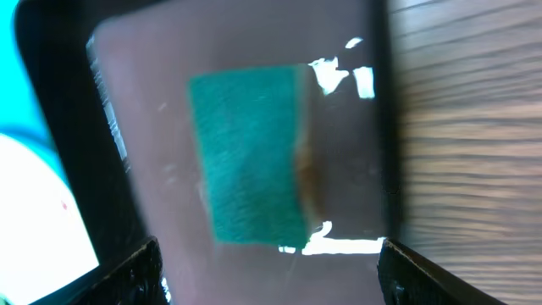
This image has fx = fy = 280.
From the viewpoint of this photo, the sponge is 5 in away.
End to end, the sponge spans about 3 in.
